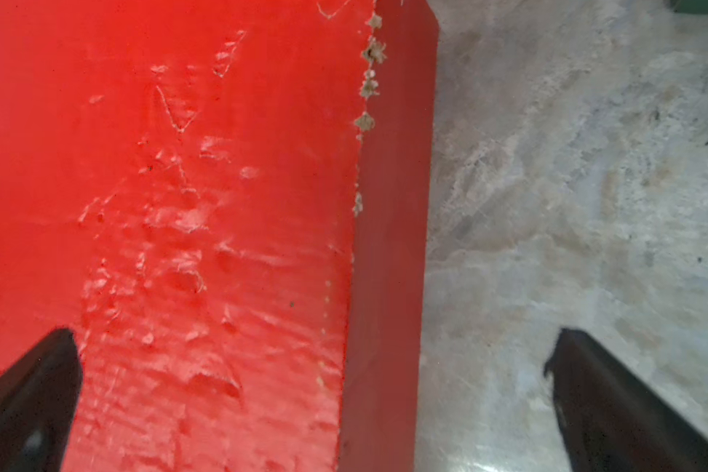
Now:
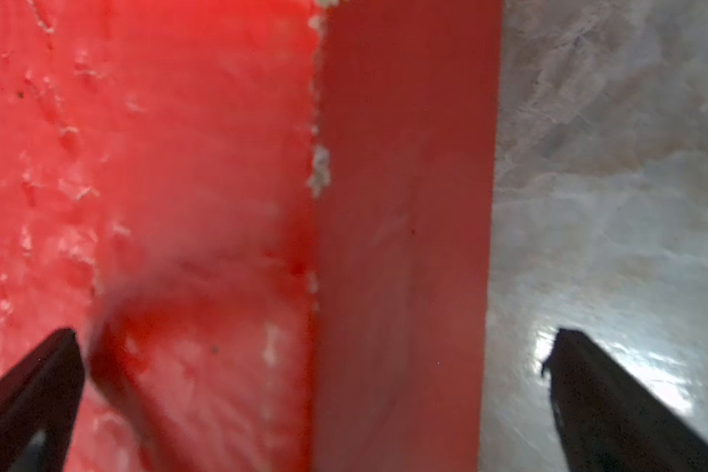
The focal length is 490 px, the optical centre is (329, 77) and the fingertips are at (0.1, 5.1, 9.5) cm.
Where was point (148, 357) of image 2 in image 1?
[238, 322]
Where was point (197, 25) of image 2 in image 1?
[292, 134]
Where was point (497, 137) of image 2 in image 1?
[428, 224]
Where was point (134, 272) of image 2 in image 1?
[234, 273]
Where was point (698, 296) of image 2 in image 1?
[551, 331]
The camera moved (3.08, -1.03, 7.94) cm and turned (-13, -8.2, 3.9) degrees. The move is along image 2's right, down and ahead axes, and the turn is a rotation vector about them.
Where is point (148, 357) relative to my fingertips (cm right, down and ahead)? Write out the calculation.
Same point in image 1: (238, 322)
Lens distortion: small
With the camera's turn undone = (238, 322) rotated by (13, 8.2, -3.9) degrees = (325, 196)
Shift in x = 325 - 148 = 177 px
Pixels from centre = 325 - 329 = -4 px
Depth = (focal length * move right - pixels from centre * move ahead) / shift = (490 * 3.08 - (-4) * 7.94) / 177 = (1509.2 - (-31.76)) / 177 = 1540.96 / 177 = 8.7 cm
Right of the camera ≈ -3.2 cm
Down from the camera ≈ 4.6 cm
From the fingertips = (right, down, depth) - fingertips = (-3.2, 4.6, 8.7) - (0.1, 5.1, 9.5) = (-3.3, -0.5, -0.8) cm
Between the fingers? maybe
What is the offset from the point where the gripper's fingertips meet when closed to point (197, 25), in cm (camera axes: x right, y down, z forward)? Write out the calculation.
Same point in image 1: (292, 134)
Lens distortion: small
With the camera's turn undone = (292, 134) rotated by (13, 8.2, -3.9) degrees = (363, 22)
Shift in x = 363 - 197 = 166 px
Pixels from centre = 363 - 329 = 34 px
Depth = (focal length * move right - pixels from centre * move ahead) / shift = (490 * 3.08 - 34 * 7.94) / 166 = (1509.2 - 269.96) / 166 = 1239.24 / 166 = 7.5 cm
Right of the camera = (x - centre x) * depth / focal length = (197 - 329) * 7.5 / 490 = -2.0 cm
Down from the camera = (y - centre y) * depth / focal length = (25 - 77) * 7.5 / 490 = -0.8 cm
From the fingertips = (right, down, depth) - fingertips = (-2.0, -0.8, 7.5) - (0.1, 5.1, 9.5) = (-2.1, -5.9, -2.0) cm
Between the fingers? no
